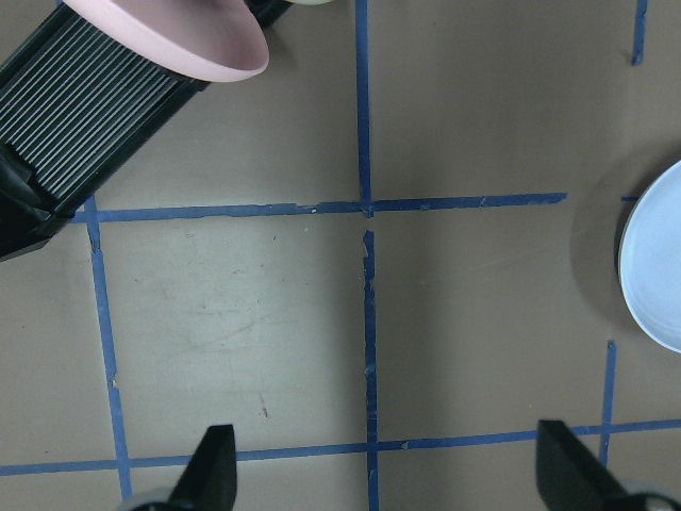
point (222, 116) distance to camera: 16.5 inches.
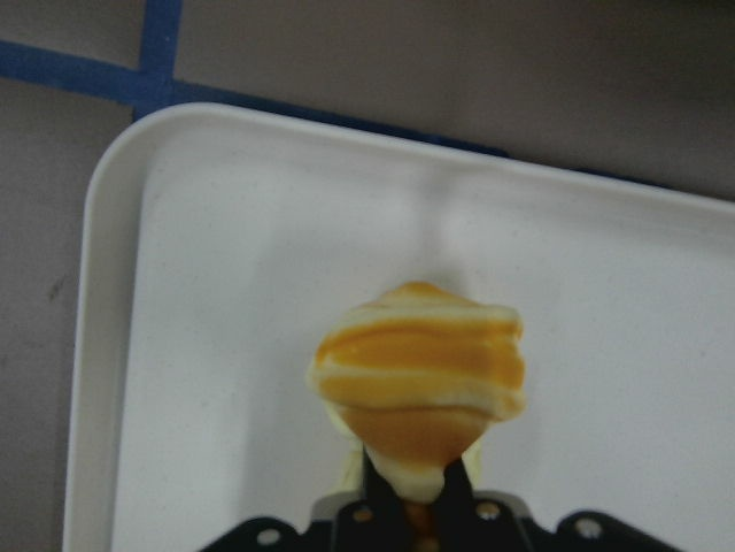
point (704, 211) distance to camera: 6.1 inches.
